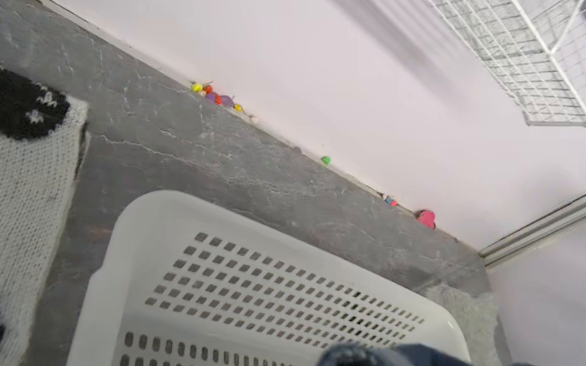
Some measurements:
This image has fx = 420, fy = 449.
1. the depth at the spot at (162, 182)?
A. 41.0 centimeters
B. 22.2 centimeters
A.
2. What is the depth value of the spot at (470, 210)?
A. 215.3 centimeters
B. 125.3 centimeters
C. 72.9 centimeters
C.
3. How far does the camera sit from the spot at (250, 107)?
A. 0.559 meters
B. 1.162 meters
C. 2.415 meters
A.
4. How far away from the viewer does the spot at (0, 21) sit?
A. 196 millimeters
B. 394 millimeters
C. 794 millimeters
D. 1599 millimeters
B.
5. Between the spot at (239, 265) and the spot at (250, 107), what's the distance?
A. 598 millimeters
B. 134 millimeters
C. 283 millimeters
C.
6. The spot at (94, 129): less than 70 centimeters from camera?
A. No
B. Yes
B.
